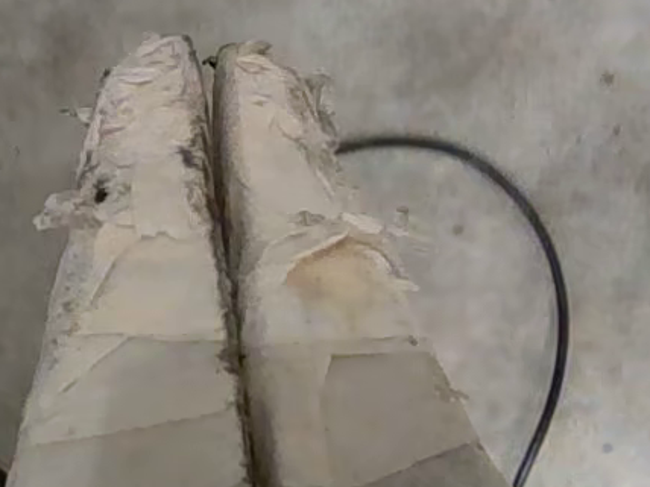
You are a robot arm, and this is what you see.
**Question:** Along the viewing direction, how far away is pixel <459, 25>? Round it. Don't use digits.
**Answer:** fifty-five centimetres

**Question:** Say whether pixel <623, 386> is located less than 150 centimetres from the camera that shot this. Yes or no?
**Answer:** yes

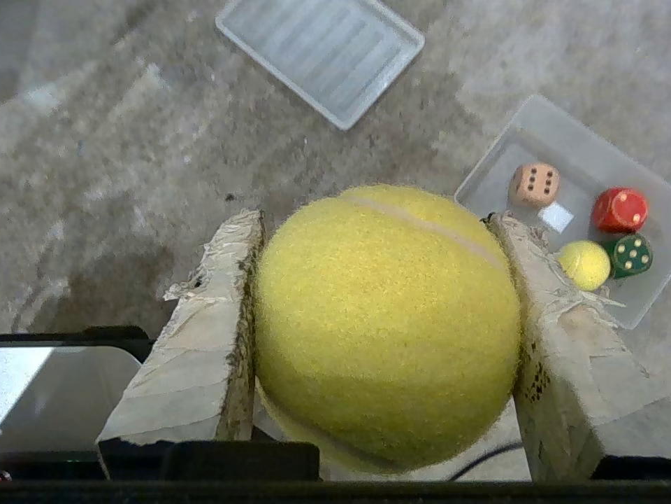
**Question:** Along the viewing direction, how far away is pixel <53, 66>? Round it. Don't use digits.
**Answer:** sixty-nine centimetres

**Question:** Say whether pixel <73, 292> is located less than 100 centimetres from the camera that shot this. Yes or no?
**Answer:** yes

